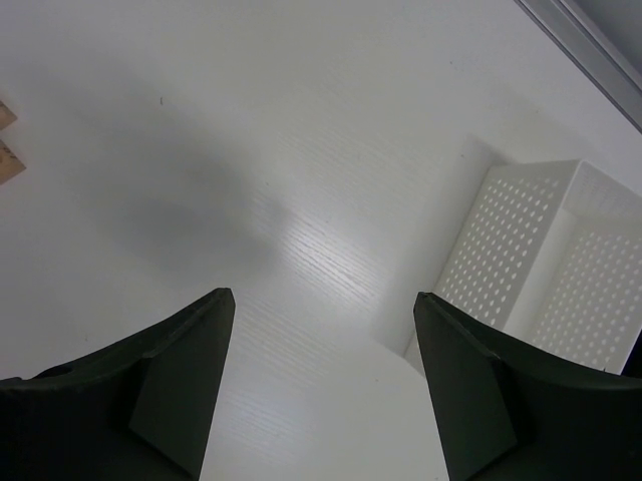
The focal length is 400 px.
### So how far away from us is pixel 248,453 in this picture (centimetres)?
Looks like 34.4 cm.

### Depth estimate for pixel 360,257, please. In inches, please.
Around 13.6 in.

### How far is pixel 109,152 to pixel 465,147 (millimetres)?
approx 296 mm

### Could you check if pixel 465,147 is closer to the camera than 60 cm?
Yes

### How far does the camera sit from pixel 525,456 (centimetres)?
About 6.8 cm.

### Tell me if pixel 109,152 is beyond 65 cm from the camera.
No

